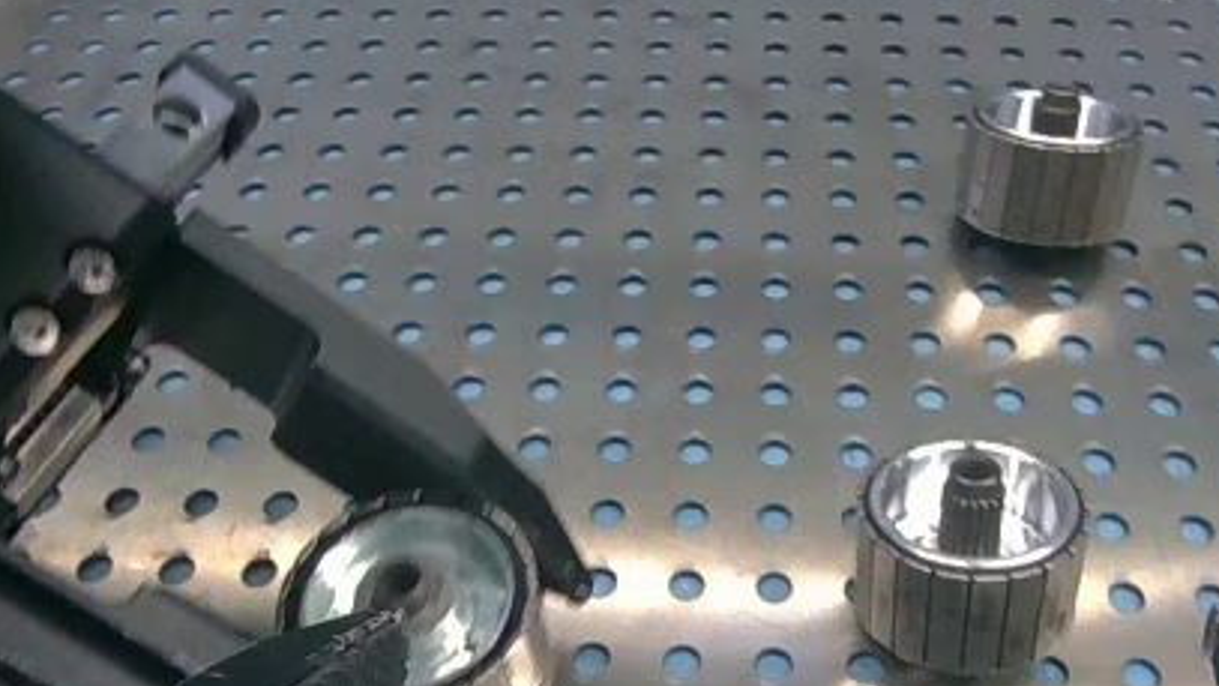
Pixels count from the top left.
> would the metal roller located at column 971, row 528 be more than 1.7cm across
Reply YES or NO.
YES.
